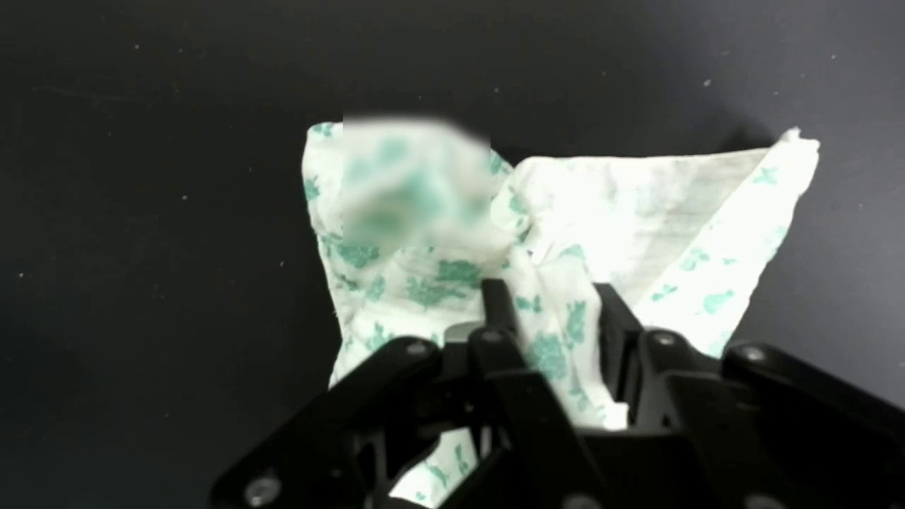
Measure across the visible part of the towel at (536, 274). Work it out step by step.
True size ≈ 15.5 cm
Edges: (324, 269), (757, 280)
Size in pixels = √((757 − 324)² + (280 − 269)²) = 433 px
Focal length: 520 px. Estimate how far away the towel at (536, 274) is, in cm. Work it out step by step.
Distance from the camera = focal length × true size ÷ size in pixels = 520 × 15.5 ÷ 433 = 18.6 cm
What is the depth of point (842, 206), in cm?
18.0
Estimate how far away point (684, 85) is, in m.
0.174
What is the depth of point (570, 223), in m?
0.187
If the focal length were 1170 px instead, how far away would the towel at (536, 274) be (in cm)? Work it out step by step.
Distance from the camera = focal length × true size ÷ size in pixels = 1170 × 15.5 ÷ 433 = 41.9 cm
